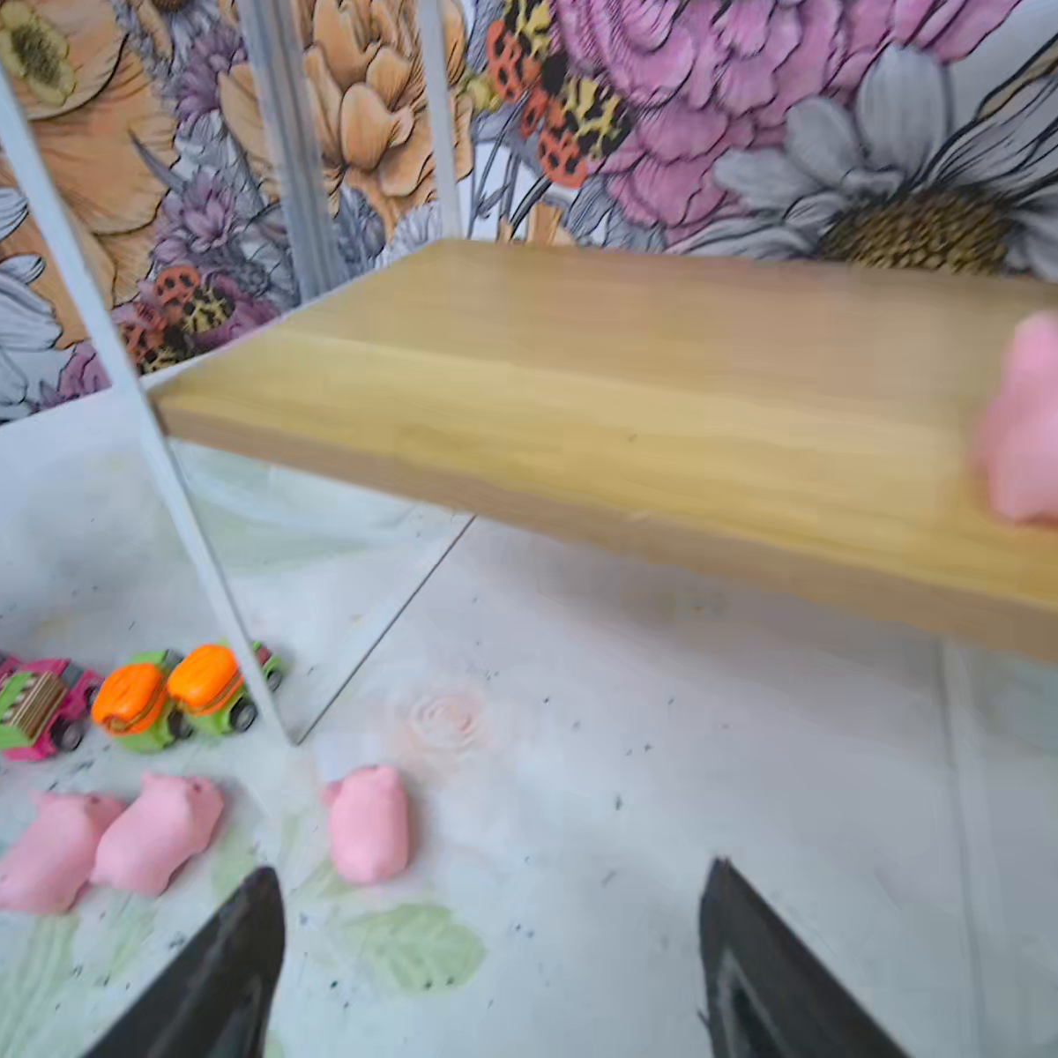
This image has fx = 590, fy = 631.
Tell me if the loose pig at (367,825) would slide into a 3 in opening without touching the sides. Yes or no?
Yes

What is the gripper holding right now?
Nothing, it is empty.

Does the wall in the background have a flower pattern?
Yes, it does.

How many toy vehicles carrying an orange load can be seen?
There are two toy vehicles with an orange load.

